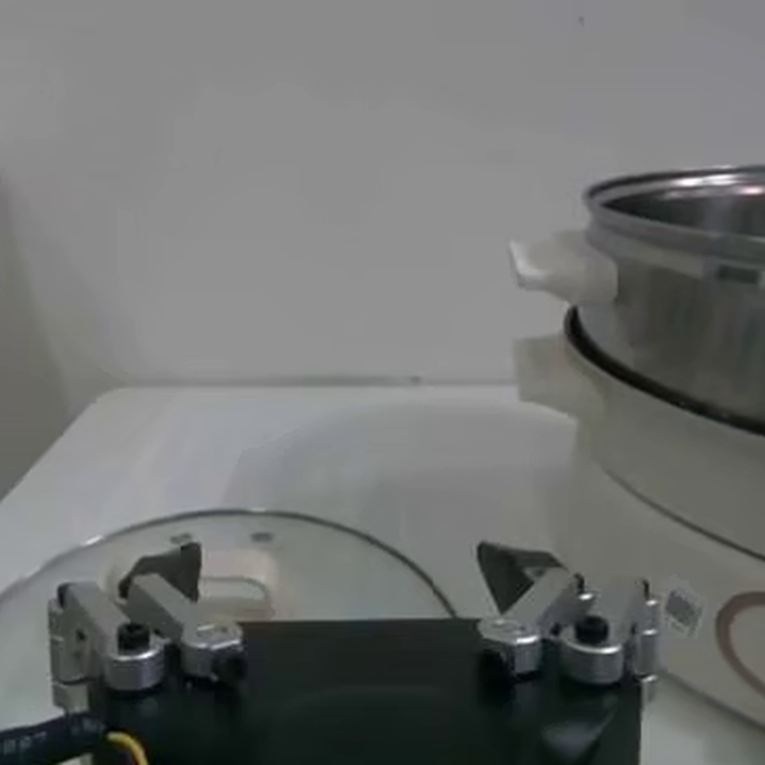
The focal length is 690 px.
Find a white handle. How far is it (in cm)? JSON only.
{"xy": [562, 270], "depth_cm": 32.5}
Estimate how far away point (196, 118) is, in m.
0.63
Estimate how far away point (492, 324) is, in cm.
66.7
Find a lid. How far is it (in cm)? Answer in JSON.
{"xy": [295, 568], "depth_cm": 42.8}
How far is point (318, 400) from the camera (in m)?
0.67
